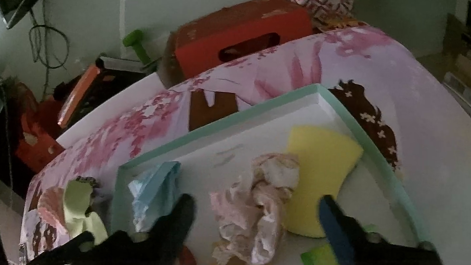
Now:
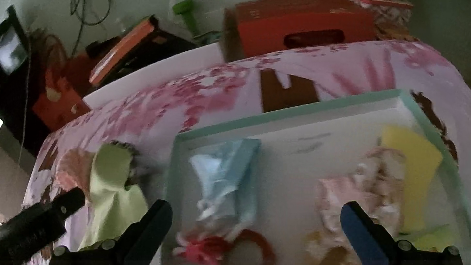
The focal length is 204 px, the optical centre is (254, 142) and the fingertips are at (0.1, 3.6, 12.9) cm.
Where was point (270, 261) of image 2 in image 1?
out of view
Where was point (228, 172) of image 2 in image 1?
[141, 194]
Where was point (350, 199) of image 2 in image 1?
[226, 212]
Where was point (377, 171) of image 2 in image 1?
[254, 182]
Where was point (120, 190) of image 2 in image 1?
[84, 217]
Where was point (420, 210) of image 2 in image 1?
[317, 215]
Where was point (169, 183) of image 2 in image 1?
[115, 207]
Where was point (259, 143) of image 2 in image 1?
[178, 163]
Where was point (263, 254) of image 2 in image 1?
[180, 261]
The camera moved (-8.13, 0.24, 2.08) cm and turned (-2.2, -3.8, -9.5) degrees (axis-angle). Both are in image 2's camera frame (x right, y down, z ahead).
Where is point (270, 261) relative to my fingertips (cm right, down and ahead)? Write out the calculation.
Match in image 1: out of view, so can't triangulate
Depth: about 13.8 cm
Right of the camera: about 1.3 cm
Down from the camera: about 9.2 cm
Offset = (right, down, depth) - fingertips = (1.3, 9.2, 13.8) - (0.1, 3.6, 12.9) = (1.2, 5.6, 0.9) cm
Between the fingers? no
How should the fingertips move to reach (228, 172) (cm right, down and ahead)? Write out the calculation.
Match in image 1: (141, 194)
Lens distortion: too large to triangulate
Depth: about 15.6 cm
Right of the camera = (x - centre x) * depth / focal length = (228 - 254) * 15.6 / 204 = -2.0 cm
Down from the camera = (y - centre y) * depth / focal length = (172 - 142) * 15.6 / 204 = 2.3 cm
Offset = (right, down, depth) - fingertips = (-2.0, 2.3, 15.6) - (0.1, 3.6, 12.9) = (-2.1, -1.3, 2.7) cm
Between the fingers? no
